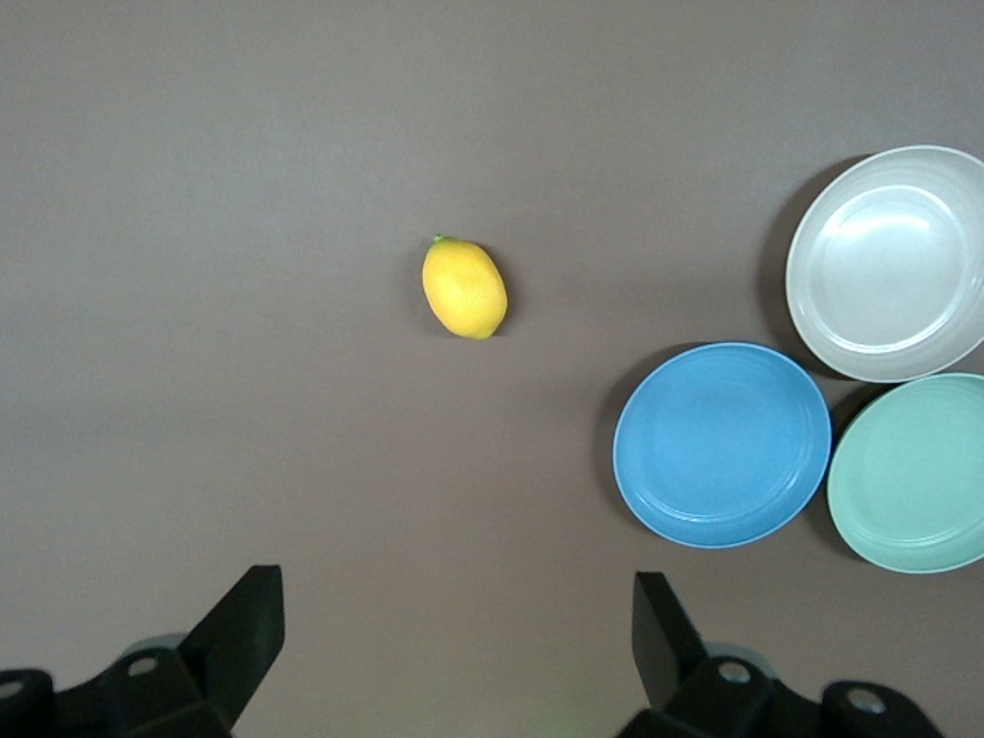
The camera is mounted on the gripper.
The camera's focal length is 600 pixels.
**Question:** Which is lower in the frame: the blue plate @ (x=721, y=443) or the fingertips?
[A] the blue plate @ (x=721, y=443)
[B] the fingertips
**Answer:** B

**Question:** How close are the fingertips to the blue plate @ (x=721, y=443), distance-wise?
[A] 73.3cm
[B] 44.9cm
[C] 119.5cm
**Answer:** B

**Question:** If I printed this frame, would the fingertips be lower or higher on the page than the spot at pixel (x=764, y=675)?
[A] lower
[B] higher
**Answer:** B

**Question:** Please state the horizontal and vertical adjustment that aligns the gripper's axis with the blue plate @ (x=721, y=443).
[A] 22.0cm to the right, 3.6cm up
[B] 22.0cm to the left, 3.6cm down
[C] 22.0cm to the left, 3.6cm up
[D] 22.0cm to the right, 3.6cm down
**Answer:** D

